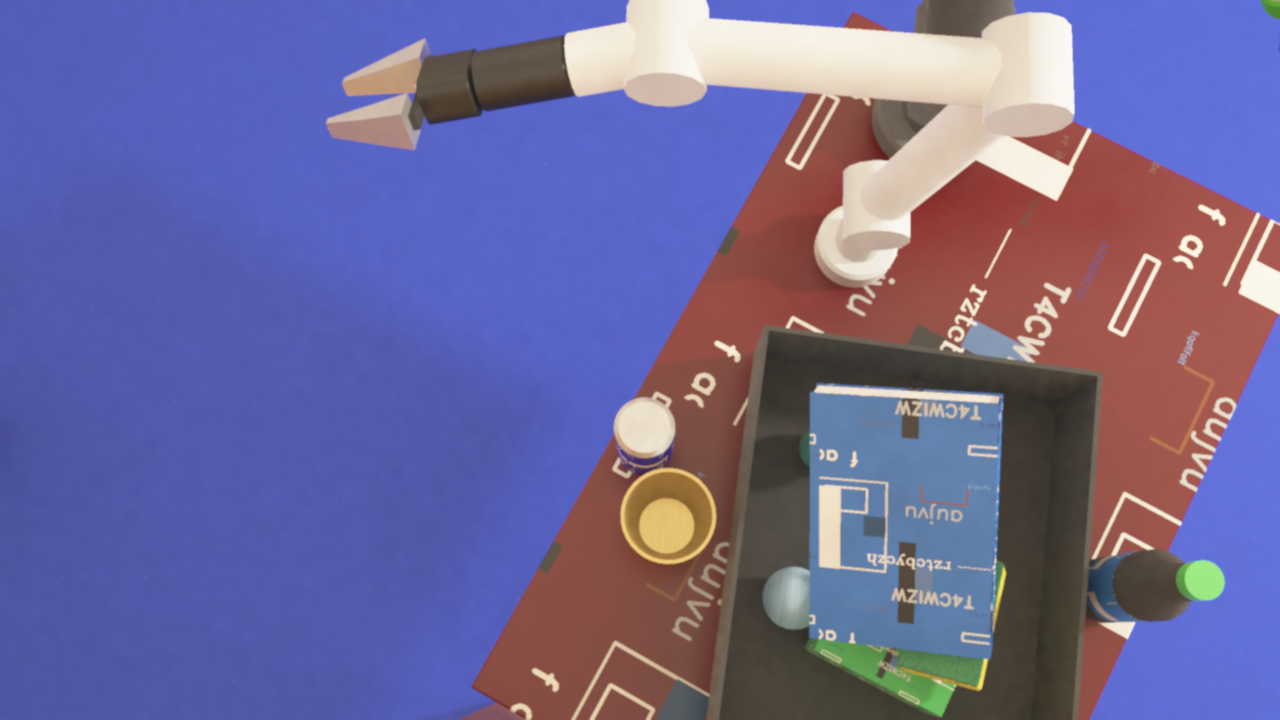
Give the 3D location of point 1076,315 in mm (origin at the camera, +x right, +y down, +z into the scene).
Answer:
(430, -44, 1267)

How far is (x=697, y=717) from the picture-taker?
1.190 metres

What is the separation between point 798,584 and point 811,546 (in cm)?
8.1

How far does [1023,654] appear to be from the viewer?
1.197 m

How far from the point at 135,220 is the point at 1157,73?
159.4 centimetres

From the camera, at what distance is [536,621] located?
120.9 centimetres

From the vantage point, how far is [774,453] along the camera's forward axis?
4.060ft

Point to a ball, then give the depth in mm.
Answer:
(788,597), 1155 mm

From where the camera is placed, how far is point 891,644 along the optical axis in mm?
1089

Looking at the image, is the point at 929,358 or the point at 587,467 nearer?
the point at 929,358

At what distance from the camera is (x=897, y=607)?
1.079 m

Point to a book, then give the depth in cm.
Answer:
[904,517], 105.8 cm

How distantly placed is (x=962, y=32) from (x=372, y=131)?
484 millimetres

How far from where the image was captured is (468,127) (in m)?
1.993

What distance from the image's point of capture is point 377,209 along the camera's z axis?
1966mm

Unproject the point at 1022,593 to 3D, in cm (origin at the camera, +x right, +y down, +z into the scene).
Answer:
(35.9, 21.9, 120.8)

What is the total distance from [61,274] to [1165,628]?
67.11 inches

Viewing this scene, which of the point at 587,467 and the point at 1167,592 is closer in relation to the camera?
the point at 1167,592
